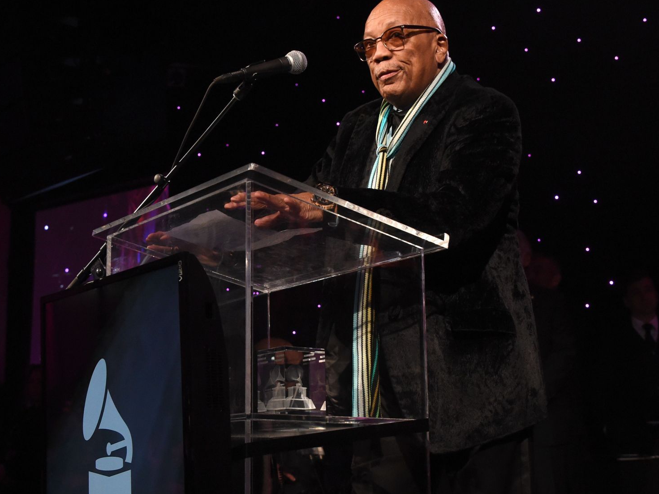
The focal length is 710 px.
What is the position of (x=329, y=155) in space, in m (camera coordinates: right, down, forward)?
(0.00, -0.23, 1.83)

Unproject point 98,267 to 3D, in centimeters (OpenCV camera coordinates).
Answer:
(-47, 4, 145)

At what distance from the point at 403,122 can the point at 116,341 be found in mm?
792

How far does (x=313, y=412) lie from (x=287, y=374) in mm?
79

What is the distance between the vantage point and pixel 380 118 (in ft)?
5.49

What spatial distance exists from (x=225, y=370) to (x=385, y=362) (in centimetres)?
41

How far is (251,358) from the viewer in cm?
98

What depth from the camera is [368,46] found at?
171 cm

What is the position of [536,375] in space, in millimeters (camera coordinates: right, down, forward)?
(406, 251, 1401)

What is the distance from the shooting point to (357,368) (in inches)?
49.0

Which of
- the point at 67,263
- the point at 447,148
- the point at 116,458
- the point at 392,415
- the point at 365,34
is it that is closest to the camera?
the point at 116,458

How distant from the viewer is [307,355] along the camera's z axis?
1.17m

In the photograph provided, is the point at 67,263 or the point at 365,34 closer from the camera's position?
the point at 365,34

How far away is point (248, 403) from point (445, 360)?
479 millimetres

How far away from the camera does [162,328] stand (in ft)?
3.16

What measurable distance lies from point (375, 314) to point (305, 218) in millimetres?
257

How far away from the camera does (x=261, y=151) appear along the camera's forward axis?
4906 millimetres

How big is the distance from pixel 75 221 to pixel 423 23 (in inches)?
250

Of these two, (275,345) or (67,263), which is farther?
(67,263)

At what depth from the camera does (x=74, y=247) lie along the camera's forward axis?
7.29m

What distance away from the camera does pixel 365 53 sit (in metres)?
1.74

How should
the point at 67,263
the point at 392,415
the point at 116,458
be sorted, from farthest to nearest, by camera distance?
the point at 67,263 > the point at 392,415 > the point at 116,458

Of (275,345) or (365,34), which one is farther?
(365,34)
